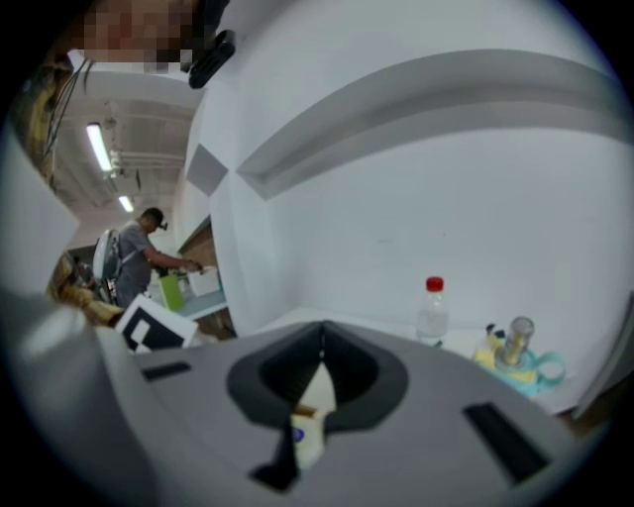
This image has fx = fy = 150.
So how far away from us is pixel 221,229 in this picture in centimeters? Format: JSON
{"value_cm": 71.3}

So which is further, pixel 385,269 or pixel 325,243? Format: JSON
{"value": "pixel 325,243"}

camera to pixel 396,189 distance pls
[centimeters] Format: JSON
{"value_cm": 39.1}

